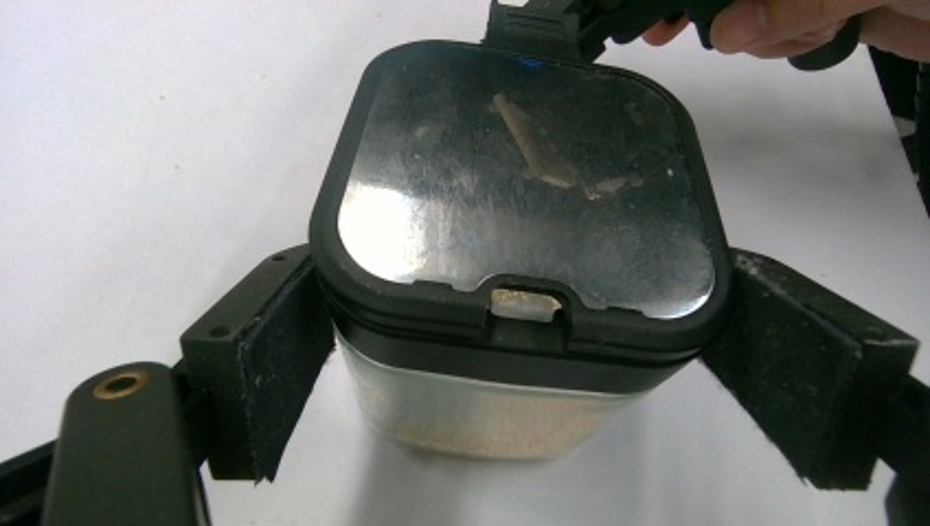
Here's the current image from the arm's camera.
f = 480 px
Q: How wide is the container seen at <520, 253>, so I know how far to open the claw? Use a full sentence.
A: The container seen at <520, 253> has a width of 6.6 cm.
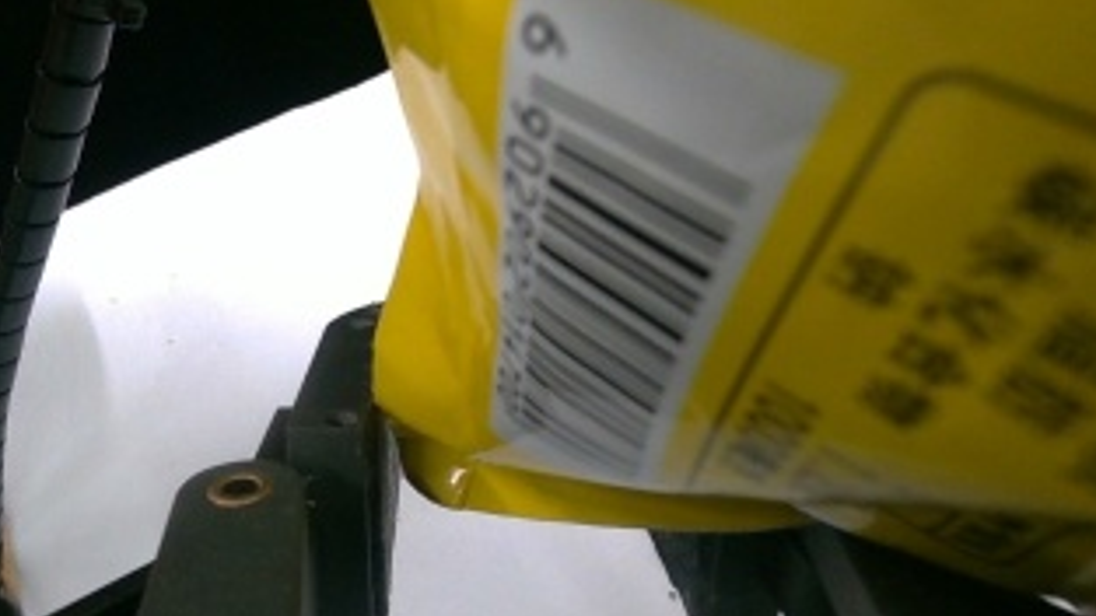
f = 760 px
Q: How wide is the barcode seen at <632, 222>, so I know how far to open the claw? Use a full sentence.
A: The barcode seen at <632, 222> has a width of 1.4 cm.
